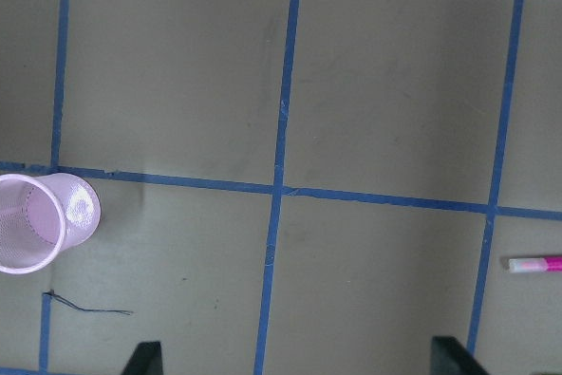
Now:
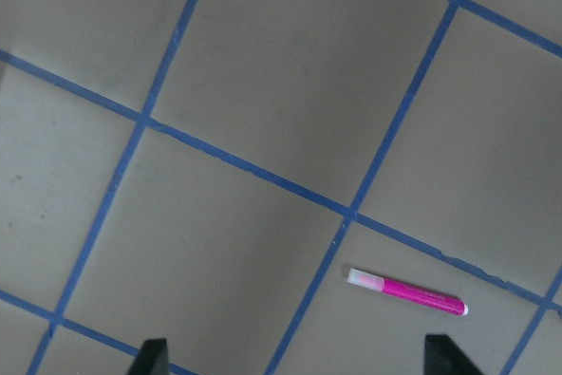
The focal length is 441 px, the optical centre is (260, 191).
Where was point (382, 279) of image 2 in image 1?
[542, 259]
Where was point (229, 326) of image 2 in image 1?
[414, 350]
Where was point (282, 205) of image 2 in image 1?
[426, 222]
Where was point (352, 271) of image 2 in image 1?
[512, 261]
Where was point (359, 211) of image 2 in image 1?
[498, 204]
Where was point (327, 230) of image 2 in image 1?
[475, 230]
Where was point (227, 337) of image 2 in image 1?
[415, 361]
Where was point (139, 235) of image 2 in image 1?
[305, 294]
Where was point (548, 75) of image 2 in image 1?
out of view
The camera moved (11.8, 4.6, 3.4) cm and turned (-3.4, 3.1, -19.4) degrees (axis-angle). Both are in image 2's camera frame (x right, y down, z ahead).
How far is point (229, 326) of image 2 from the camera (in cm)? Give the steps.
Match in image 1: (414, 350)
Lens distortion: small
With the camera's turn undone = (414, 350) rotated by (3.4, -3.1, 19.4) degrees = (330, 356)
Shift in x = 330 - 229 = 101 px
Pixels from centre = 330 - 260 = 70 px
Depth = (focal length * move right - pixels from centre * move ahead) / shift = (441 * 11.8 - 70 * 3.4) / 101 = (5203.8 - 238) / 101 = 4965.8 / 101 = 49.2 cm
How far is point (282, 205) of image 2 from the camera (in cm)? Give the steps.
Match in image 1: (426, 222)
Lens distortion: small
With the camera's turn undone = (426, 222) rotated by (3.4, -3.1, 19.4) degrees = (384, 244)
Shift in x = 384 - 282 = 102 px
Pixels from centre = 384 - 260 = 124 px
Depth = (focal length * move right - pixels from centre * move ahead) / shift = (441 * 11.8 - 124 * 3.4) / 102 = (5203.8 - 421.6) / 102 = 4782.2 / 102 = 46.9 cm
